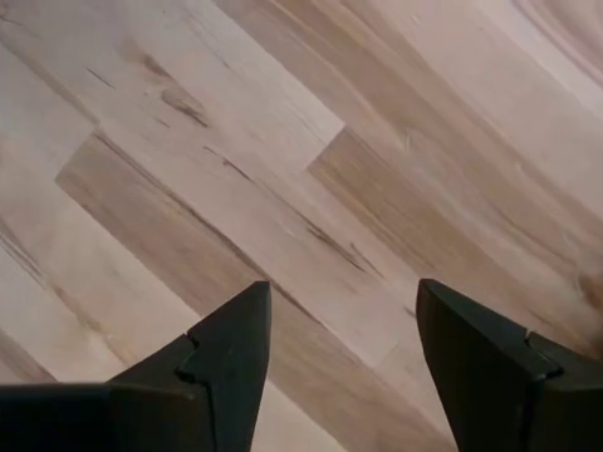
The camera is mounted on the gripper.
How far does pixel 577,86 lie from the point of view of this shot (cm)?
20.4 centimeters
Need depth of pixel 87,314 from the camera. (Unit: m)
0.237 meters
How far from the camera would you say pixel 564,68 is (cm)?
20.4 centimeters
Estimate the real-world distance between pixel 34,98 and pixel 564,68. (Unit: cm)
28.5 centimeters
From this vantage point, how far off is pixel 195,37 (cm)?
22.0 centimeters
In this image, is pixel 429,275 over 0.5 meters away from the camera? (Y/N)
N
